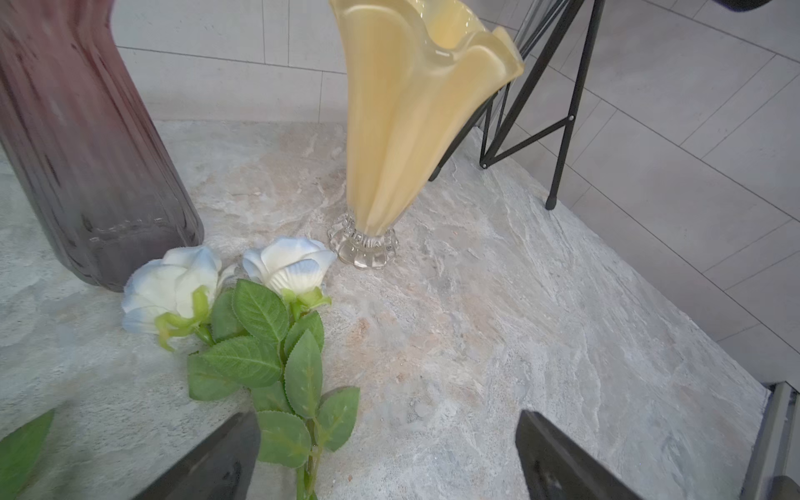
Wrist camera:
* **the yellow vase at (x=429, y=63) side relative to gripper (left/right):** right
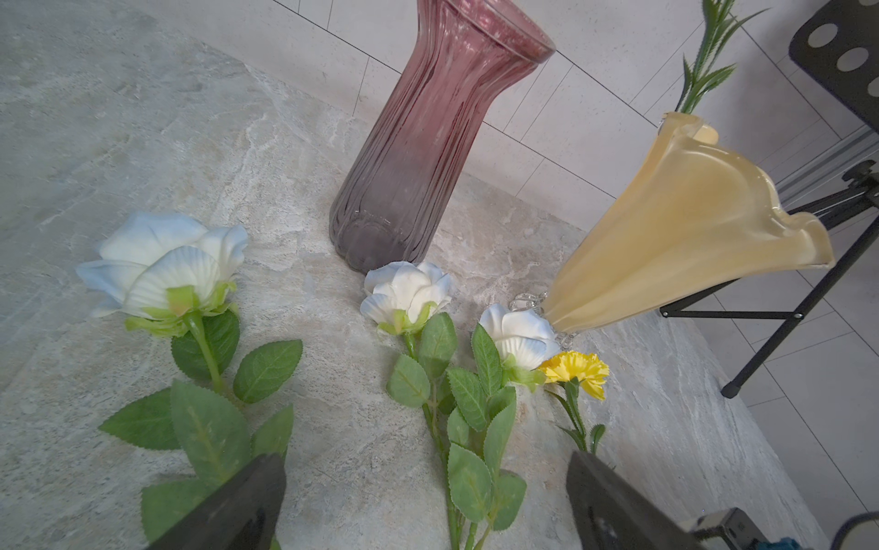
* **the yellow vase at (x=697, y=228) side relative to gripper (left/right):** right
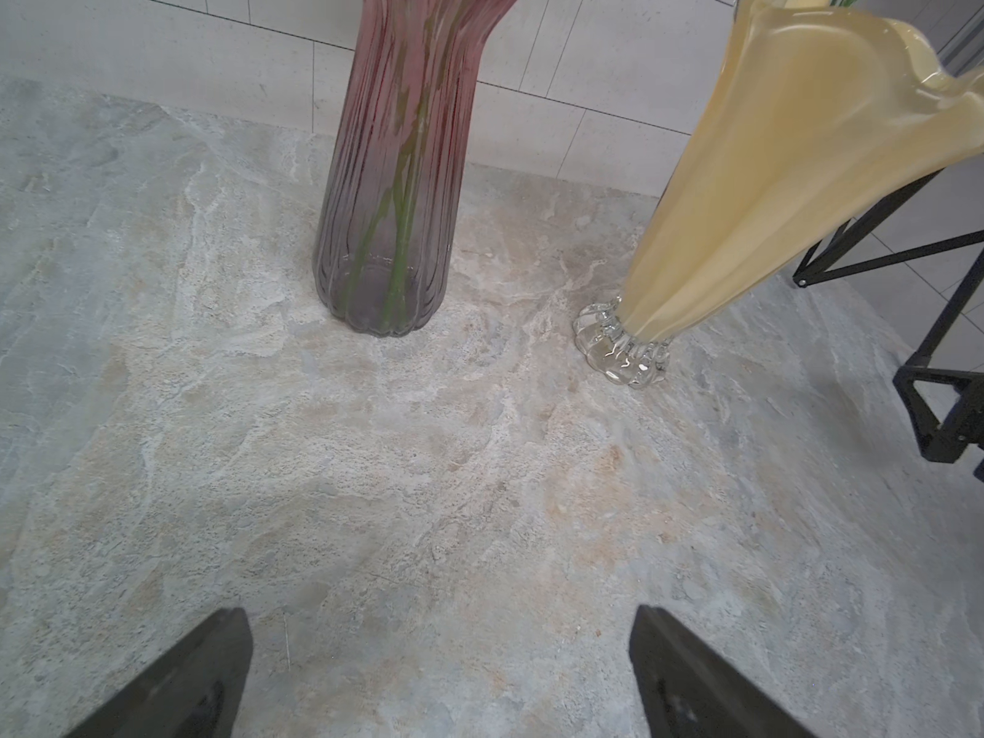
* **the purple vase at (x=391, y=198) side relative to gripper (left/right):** left
